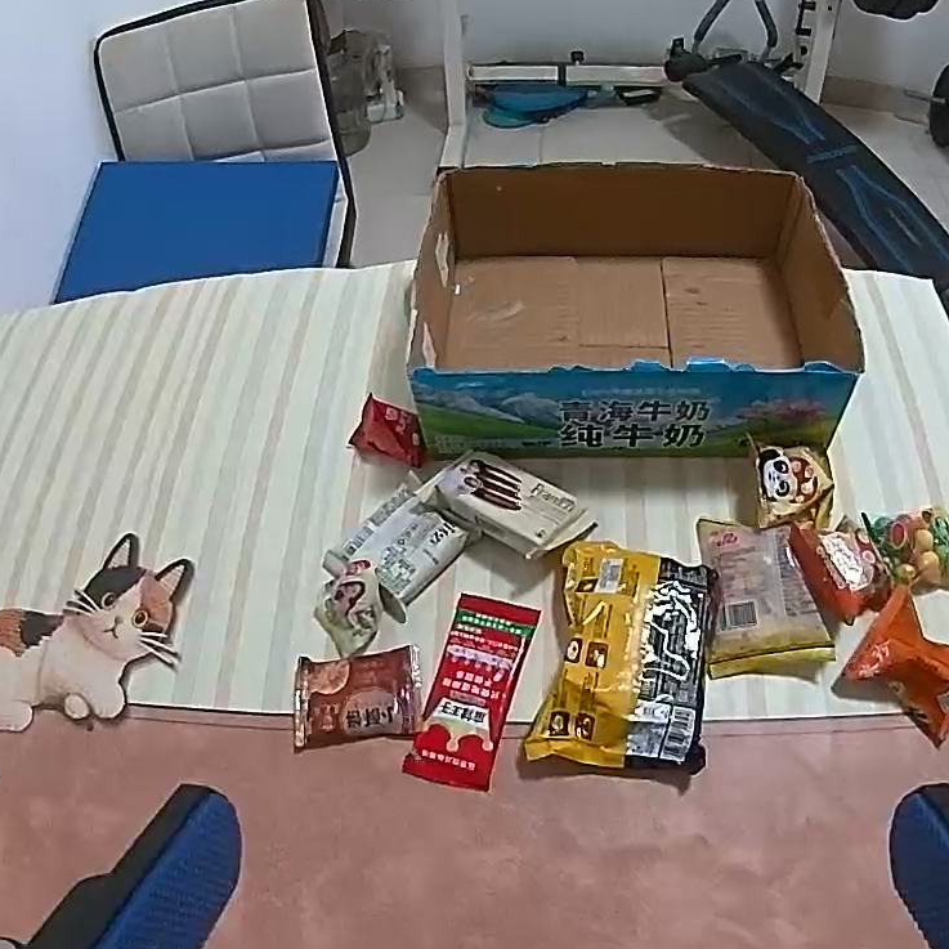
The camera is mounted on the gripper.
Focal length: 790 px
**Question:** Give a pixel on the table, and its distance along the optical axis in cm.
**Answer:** (x=430, y=921), 41 centimeters

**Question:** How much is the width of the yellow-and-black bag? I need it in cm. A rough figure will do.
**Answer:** 9 centimeters

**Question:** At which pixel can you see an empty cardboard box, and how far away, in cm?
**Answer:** (x=636, y=328), 59 centimeters

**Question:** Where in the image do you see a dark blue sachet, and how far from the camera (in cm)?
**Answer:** No dark blue sachet in view, so I can't say.

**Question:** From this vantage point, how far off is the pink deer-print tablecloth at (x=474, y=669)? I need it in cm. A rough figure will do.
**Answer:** The camera can't see the pink deer-print tablecloth from here.

